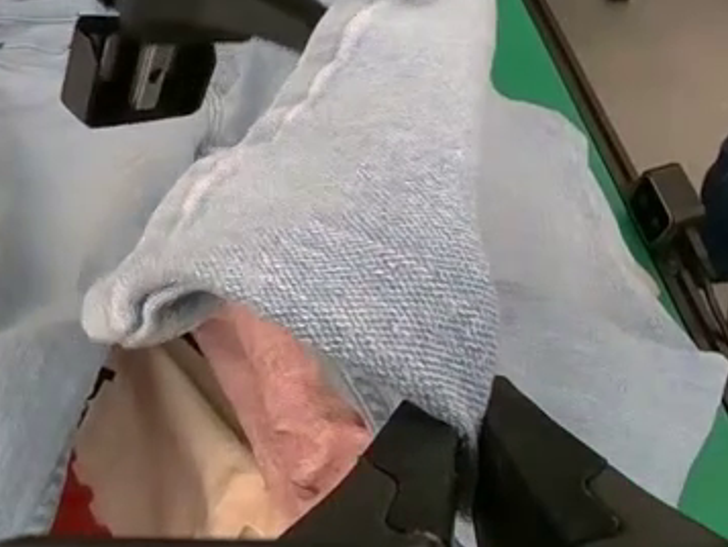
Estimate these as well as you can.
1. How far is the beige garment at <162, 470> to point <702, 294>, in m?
0.398 meters
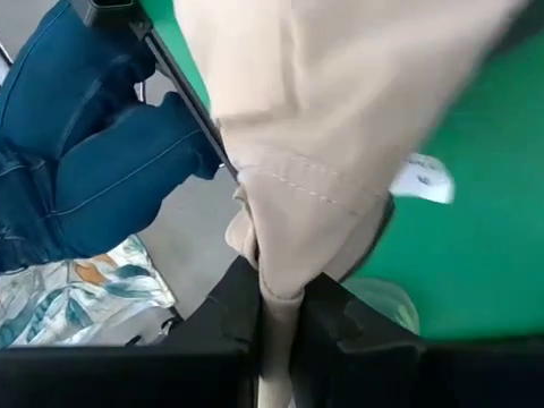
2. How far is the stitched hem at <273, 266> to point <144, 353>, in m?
0.051 meters
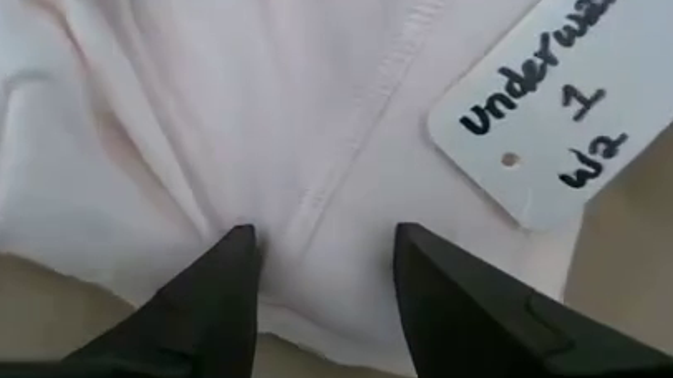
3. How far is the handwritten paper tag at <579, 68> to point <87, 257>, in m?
0.100 meters
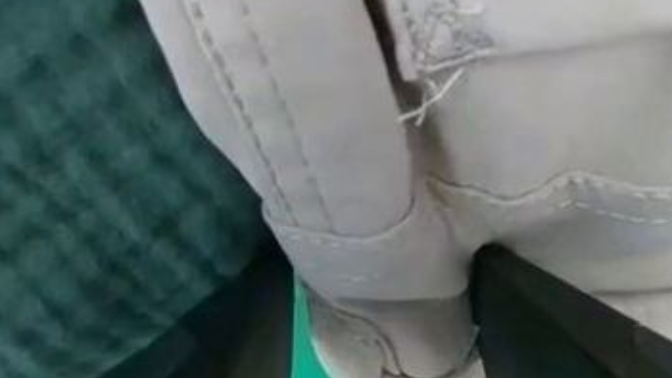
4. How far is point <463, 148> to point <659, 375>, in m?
0.039 meters
